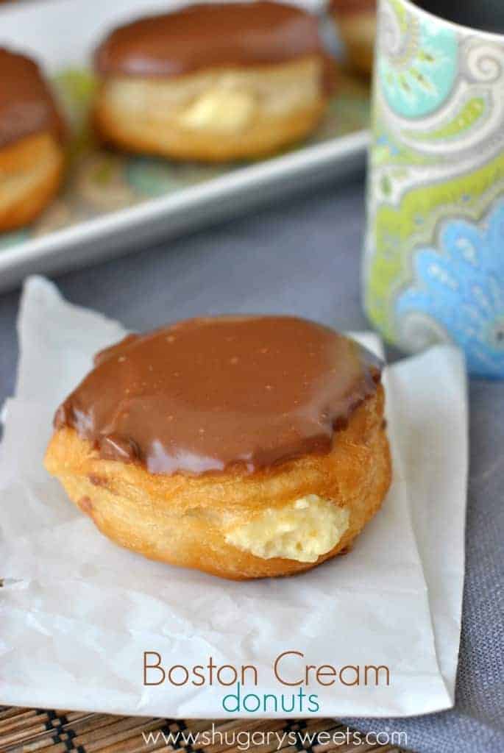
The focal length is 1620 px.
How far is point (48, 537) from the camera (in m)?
0.40
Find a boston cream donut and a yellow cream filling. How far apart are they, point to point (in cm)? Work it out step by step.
Boston cream donut: pixel (229, 443), depth ≈ 38.1 cm
Yellow cream filling: pixel (293, 530), depth ≈ 38.5 cm
Gap across the image ≈ 2.6 cm
Depth gap = 38.5 - 38.1 = 0.4 cm
Straight-line distance = √(gap across the image² + depth gap²) = √(2.6² + 0.4²) = 2.6 cm
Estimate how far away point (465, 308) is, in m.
0.46
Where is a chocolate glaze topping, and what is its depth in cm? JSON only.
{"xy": [221, 393], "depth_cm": 39.3}
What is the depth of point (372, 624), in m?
0.38
